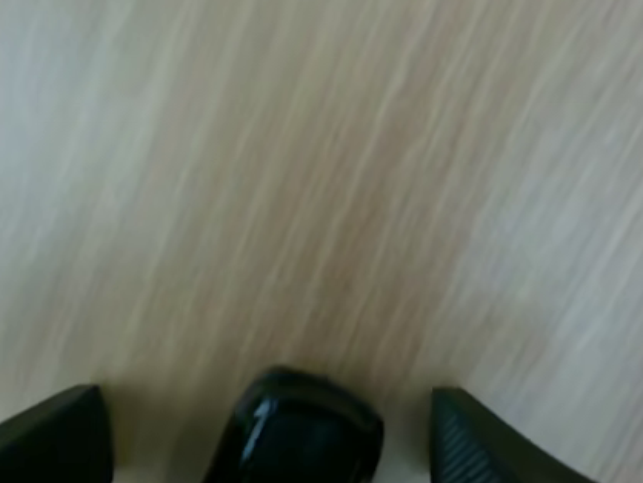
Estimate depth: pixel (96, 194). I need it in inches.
4.6
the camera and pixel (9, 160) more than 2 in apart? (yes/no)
yes
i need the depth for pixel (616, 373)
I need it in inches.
4.7
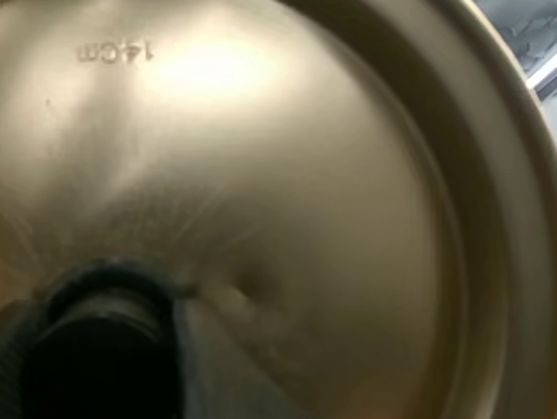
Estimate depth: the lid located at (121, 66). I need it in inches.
5.9
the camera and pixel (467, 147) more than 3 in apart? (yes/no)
yes
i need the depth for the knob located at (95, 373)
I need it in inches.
4.3
